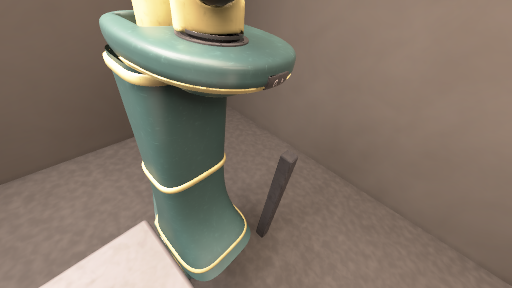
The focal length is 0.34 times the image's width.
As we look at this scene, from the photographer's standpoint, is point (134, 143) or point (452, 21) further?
point (134, 143)

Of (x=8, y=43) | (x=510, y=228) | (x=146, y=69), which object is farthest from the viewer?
(x=510, y=228)

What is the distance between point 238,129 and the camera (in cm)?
202.7

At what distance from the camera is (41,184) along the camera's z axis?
1.244m

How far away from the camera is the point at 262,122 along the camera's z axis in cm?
208.5

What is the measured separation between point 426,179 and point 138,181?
2.007m

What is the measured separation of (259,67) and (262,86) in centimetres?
3.9

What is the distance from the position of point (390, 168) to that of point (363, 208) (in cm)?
37.1

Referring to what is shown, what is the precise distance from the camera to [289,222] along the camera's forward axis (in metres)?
1.303

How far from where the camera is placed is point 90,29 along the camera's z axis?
1.137 m

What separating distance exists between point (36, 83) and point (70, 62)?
0.690 ft

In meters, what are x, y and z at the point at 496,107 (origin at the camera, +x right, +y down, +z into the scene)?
(1.203, -0.183, 0.942)

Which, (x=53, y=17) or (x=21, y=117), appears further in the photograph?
(x=21, y=117)

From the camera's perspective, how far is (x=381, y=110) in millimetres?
1278

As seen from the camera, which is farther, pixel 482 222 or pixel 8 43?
pixel 482 222

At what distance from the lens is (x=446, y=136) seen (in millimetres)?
1112

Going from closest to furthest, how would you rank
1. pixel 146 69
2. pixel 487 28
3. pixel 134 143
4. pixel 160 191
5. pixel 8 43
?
pixel 146 69, pixel 160 191, pixel 487 28, pixel 8 43, pixel 134 143

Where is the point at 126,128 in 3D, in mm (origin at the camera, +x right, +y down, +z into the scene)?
(-1110, -133, 1614)

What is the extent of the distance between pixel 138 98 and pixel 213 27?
0.741ft

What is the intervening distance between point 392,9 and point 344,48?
0.971 feet

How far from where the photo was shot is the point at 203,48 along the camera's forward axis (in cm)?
30.0

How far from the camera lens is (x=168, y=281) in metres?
0.389

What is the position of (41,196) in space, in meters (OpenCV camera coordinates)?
(-1.351, 0.331, 1.186)
